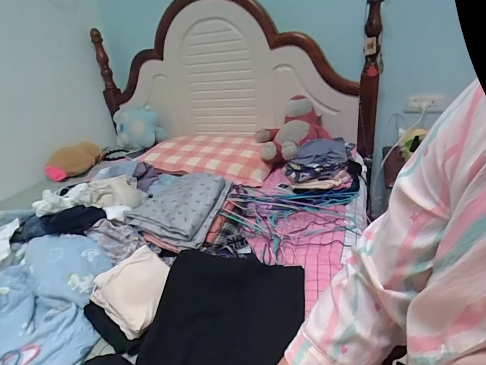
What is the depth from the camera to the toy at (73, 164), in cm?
155.0
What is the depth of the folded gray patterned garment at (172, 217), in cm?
91.9
